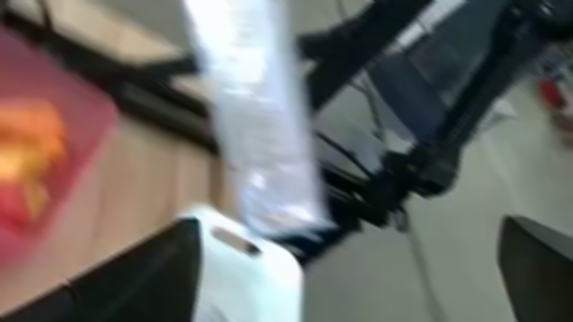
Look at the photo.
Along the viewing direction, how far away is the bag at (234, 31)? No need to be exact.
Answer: 0.1 metres.
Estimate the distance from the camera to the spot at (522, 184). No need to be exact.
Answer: 4.1 metres.
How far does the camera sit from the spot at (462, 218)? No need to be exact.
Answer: 3.1 metres.
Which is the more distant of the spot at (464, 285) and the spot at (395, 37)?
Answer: The spot at (464, 285).
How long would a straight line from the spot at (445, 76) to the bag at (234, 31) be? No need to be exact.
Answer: 2.6 metres.
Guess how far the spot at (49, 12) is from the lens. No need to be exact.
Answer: 0.6 metres.
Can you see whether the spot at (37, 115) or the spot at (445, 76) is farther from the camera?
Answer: The spot at (445, 76).
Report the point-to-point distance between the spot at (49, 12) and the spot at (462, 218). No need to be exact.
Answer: 2.9 metres.
